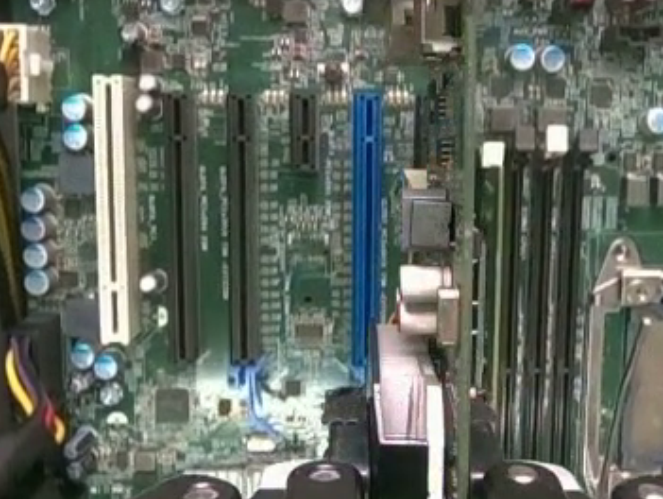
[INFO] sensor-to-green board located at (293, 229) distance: 25.0 cm.
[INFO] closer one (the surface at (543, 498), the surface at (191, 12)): The surface at (543, 498).
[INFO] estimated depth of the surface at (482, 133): 24.5 cm.
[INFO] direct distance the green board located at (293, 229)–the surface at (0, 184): 9.3 cm.
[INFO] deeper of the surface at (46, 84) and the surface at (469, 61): The surface at (46, 84).
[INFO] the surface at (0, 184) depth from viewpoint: 23.5 cm.
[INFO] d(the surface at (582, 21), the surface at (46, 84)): 17.5 cm.
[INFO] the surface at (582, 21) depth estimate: 23.7 cm.
